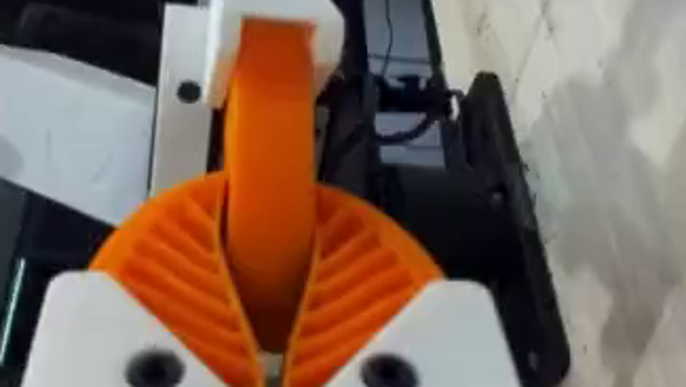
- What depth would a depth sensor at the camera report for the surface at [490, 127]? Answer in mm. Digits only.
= 452
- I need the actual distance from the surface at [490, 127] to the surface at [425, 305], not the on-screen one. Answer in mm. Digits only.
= 337
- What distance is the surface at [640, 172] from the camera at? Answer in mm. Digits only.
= 326
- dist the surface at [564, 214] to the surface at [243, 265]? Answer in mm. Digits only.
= 274
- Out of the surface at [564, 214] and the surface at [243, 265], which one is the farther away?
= surface at [564, 214]
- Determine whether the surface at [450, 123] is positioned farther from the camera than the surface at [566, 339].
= yes
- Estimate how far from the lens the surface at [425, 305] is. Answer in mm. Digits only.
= 126
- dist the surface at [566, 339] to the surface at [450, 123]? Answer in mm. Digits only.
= 186
